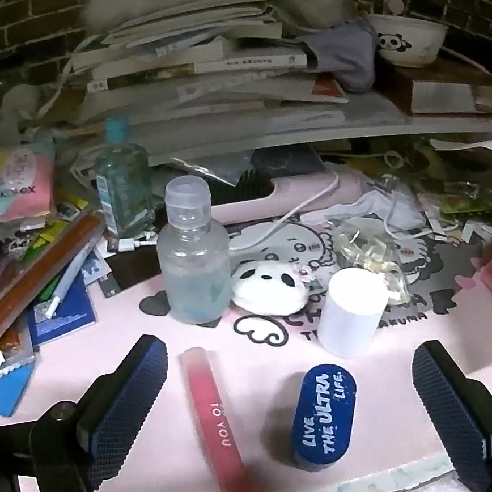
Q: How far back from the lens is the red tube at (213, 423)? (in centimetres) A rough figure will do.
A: 18 cm
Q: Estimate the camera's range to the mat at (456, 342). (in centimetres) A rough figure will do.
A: 25 cm
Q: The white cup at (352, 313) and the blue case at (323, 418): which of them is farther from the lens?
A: the white cup
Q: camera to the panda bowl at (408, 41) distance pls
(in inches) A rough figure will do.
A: 14 in
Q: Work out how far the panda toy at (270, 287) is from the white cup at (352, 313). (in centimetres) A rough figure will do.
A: 7 cm
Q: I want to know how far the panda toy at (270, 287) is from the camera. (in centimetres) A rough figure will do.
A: 24 cm
